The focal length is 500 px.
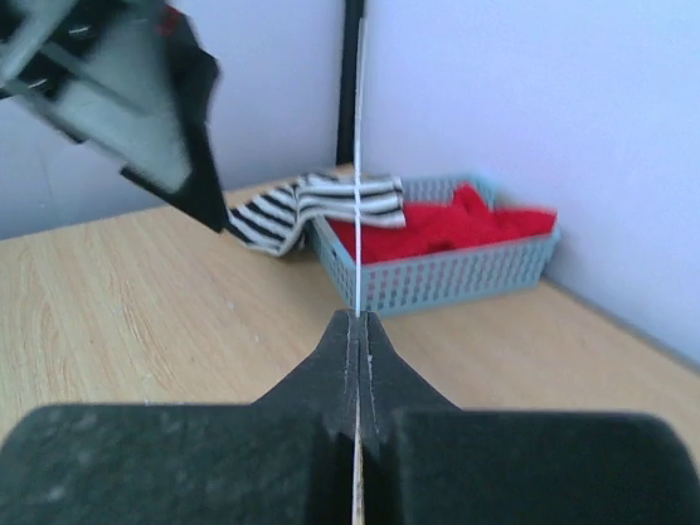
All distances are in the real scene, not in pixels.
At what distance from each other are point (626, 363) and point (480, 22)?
511 mm

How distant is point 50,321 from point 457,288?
0.472 m

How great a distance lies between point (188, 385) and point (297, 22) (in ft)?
2.207

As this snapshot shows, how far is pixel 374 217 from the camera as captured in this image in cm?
66.6

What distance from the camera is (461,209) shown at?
28.62 inches

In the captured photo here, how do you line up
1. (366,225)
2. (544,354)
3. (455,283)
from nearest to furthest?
(544,354) < (455,283) < (366,225)

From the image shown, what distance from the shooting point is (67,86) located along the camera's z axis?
0.224 metres

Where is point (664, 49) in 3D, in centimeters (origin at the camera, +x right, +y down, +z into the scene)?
(34.8, -23.6, 52.6)

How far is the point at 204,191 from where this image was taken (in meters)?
0.323

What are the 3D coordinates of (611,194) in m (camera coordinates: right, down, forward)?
(0.335, -0.087, 0.616)

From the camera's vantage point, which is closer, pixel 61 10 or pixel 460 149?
pixel 61 10

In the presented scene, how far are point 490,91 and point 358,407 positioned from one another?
28.96 inches

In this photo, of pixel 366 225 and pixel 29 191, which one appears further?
pixel 29 191

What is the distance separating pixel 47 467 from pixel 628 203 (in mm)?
684

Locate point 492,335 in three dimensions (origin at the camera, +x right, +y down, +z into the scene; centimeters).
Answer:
(17.2, 8.8, 58.8)

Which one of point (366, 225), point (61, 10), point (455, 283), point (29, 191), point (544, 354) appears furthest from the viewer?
point (29, 191)

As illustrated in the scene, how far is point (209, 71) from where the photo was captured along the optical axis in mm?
341

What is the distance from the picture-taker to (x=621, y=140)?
588 millimetres

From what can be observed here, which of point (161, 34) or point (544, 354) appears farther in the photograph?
point (544, 354)

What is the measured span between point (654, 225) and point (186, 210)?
543mm

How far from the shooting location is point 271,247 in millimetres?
707

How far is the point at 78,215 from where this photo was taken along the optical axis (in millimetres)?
806

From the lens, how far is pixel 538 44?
64.6cm
